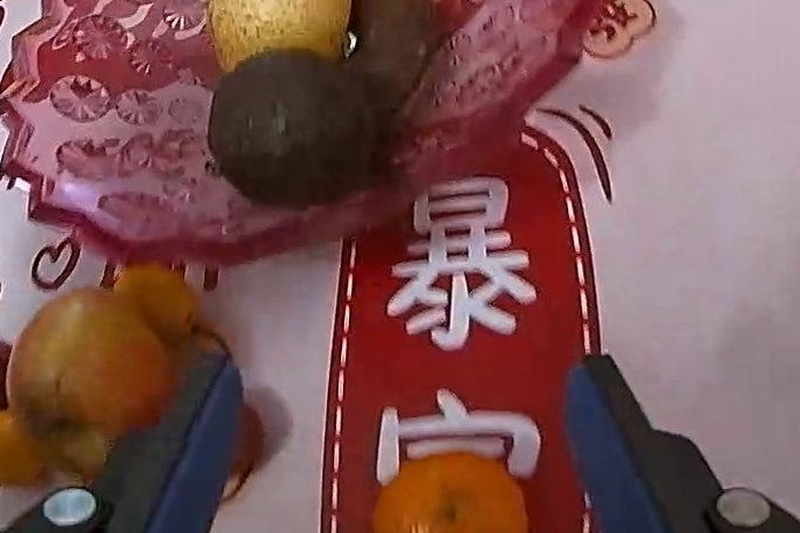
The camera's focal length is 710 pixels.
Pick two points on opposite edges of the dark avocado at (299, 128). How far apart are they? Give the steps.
Actual size ≈ 5.8 cm
Endpoints: (209, 121), (376, 135)
Size in the image = √((376 − 209)² + (135 − 121)²) = 168 px
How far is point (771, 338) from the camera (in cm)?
22.0
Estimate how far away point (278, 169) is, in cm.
22.5
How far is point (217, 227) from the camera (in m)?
0.231
